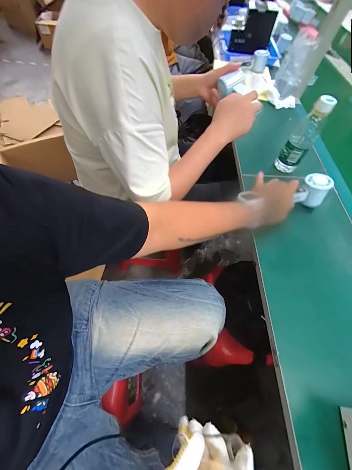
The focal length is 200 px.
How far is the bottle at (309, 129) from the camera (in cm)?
49.7
